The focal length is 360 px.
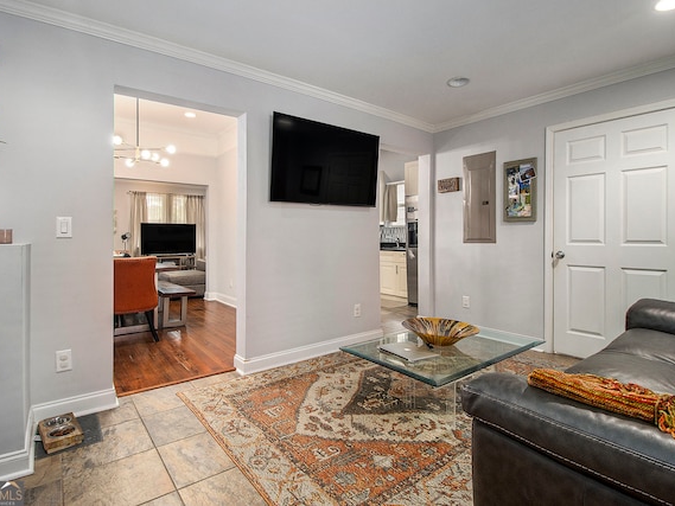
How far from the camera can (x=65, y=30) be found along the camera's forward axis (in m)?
2.15

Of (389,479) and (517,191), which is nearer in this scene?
(389,479)

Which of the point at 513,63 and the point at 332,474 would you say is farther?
the point at 513,63

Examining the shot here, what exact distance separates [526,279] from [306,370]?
2.34m

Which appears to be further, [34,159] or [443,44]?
[443,44]

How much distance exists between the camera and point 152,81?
246 cm

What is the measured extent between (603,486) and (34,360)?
270cm

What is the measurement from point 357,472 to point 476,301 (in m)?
2.78

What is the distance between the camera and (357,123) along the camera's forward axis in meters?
3.63

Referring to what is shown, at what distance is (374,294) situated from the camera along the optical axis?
3.85m

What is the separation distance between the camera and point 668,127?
2.85 metres

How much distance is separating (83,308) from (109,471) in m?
1.01

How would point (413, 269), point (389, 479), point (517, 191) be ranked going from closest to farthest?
point (389, 479)
point (517, 191)
point (413, 269)

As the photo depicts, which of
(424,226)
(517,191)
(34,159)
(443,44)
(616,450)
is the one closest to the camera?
(616,450)

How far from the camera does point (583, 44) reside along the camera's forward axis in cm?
258

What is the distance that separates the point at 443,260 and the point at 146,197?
19.3ft

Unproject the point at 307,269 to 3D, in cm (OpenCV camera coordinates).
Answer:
(-27, 15, 330)

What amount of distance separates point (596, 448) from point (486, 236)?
3.27 metres

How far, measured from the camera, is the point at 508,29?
2.38 metres

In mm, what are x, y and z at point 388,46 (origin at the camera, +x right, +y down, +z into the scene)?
(361, -1472, 2584)

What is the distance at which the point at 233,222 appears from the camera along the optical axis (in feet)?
19.1

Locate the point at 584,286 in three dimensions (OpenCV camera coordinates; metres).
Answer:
(2.21, 0.30, 3.29)

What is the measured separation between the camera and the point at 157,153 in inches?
223
